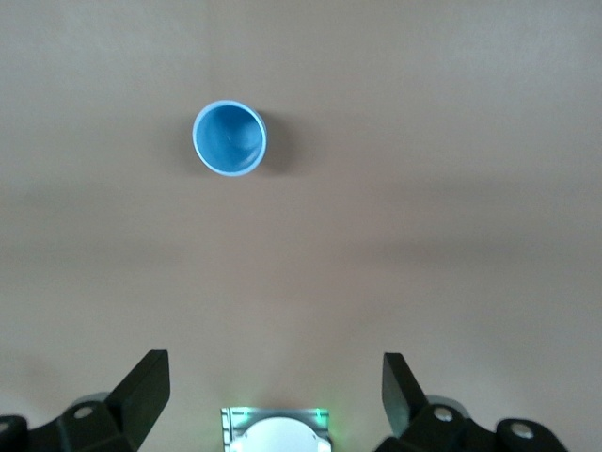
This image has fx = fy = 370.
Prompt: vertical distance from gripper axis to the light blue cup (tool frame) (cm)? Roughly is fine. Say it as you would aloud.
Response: Fifteen centimetres up

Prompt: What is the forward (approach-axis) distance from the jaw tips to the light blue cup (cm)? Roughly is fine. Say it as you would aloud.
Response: Thirty-three centimetres

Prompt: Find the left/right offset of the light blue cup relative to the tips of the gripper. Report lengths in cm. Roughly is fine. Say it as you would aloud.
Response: Eight centimetres left

